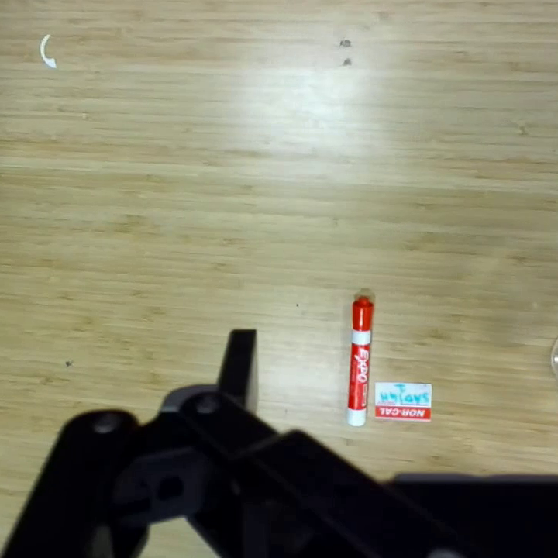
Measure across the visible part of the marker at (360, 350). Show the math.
Actual size ≈ 12.4 cm
Endpoints: (358, 425), (363, 293)
Size in pixels = sqrt((363 - 358)^2 + (425 - 293)^2) = 132 px
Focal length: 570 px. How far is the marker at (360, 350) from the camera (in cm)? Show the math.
Distance = focal length * actual size / size in pixels = 570 * 12.4 / 132 = 53.5 cm
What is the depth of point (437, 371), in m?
0.513
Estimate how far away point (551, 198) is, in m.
0.453
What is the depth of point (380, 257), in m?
0.489
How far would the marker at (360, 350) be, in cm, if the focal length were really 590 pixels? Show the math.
Distance = focal length * actual size / size in pixels = 590 * 12.4 / 132 = 55.4 cm
